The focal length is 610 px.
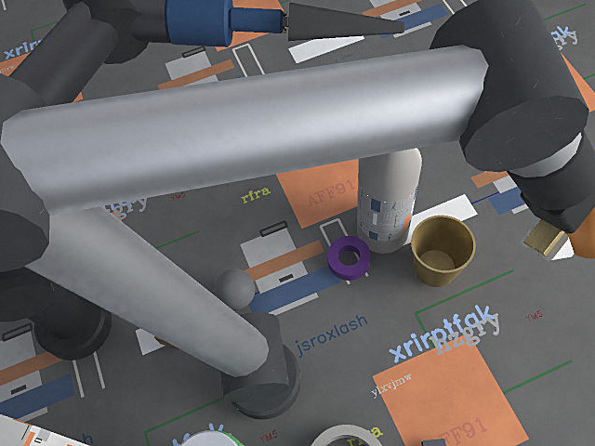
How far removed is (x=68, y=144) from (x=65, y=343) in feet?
1.900

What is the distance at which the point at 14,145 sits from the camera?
30.2cm

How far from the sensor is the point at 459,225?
804 mm

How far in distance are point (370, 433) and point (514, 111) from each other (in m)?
0.516

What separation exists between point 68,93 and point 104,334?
0.378 meters

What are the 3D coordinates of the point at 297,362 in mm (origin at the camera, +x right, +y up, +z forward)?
(0, -180, 781)

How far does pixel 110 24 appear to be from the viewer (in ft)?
2.074

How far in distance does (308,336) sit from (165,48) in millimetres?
593

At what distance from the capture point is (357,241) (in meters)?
0.869

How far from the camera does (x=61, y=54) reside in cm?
58.3

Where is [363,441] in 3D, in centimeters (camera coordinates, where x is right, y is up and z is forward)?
(8.2, -27.2, 75.3)

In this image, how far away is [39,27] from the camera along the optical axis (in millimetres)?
1143

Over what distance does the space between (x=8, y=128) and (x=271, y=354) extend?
1.411 feet

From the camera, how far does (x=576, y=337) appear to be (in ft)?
2.623

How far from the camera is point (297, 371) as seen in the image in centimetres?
77.4

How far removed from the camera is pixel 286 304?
85.3 cm

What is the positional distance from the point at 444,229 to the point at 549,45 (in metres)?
0.487

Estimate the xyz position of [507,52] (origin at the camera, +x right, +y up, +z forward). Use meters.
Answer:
(0.121, 0.098, 0.347)
